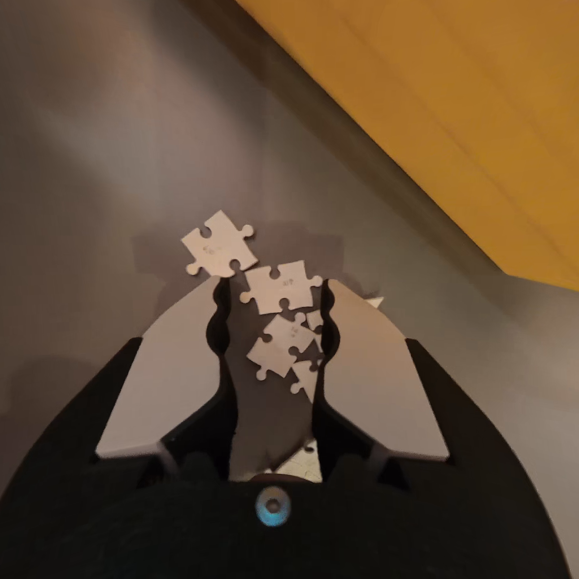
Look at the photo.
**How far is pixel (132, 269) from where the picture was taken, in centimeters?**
Roughly 14.2 cm from the viewpoint.

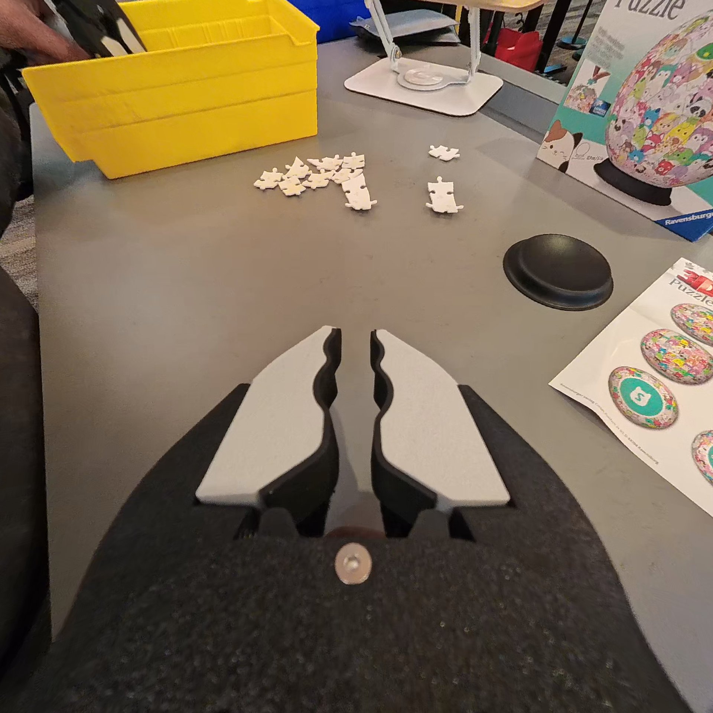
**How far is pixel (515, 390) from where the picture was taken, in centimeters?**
Roughly 21.1 cm from the viewpoint.

